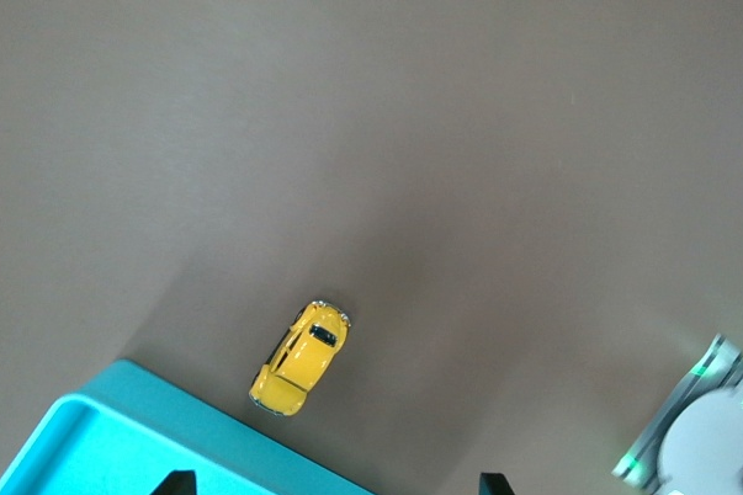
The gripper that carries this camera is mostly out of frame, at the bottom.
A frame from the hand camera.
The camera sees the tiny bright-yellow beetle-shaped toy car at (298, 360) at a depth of thirty-eight centimetres.
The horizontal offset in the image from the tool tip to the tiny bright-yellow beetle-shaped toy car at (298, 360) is five centimetres left.
